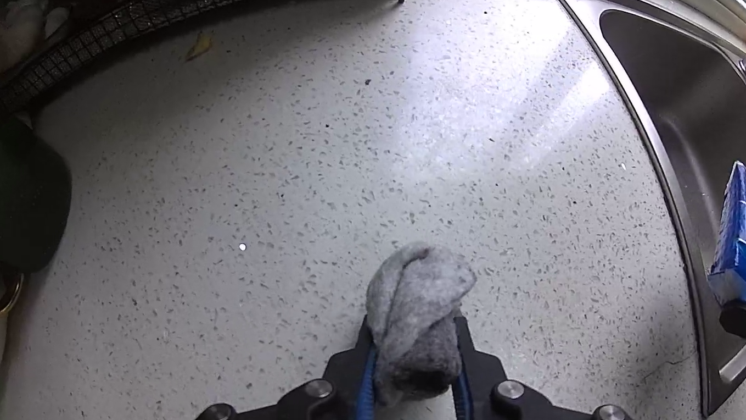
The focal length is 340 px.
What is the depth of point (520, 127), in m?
0.179
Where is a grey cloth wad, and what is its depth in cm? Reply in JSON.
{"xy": [419, 308], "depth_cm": 9.4}
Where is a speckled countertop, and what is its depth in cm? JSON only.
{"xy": [297, 154], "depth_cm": 15.8}
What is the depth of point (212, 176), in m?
0.149
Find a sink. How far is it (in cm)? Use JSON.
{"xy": [676, 87], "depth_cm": 39.7}
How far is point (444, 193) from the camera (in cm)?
16.2
